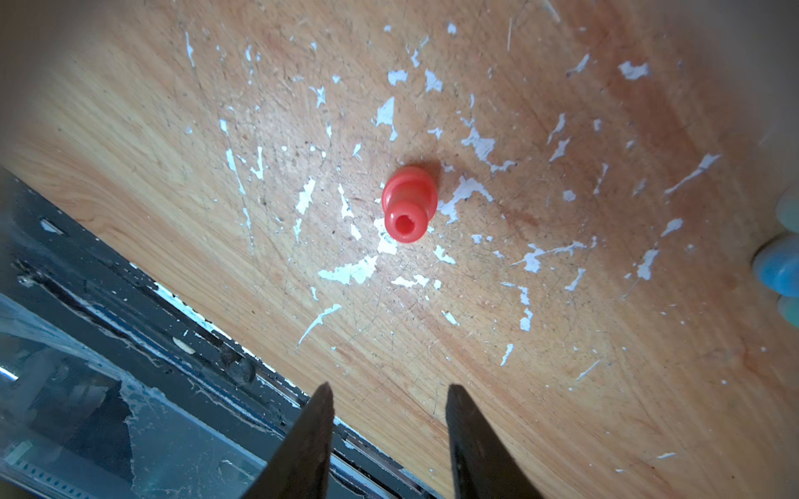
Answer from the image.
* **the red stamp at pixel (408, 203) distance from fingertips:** 6.7 centimetres.
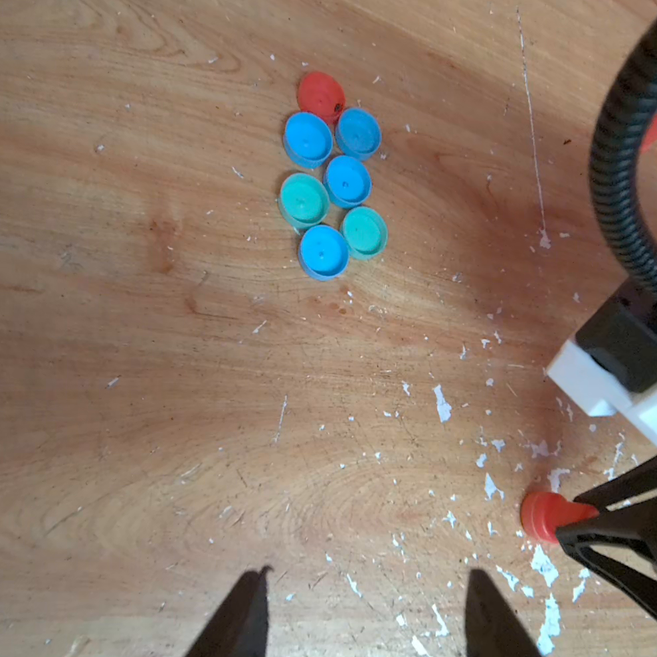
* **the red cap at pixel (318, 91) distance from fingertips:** 24.1 centimetres.
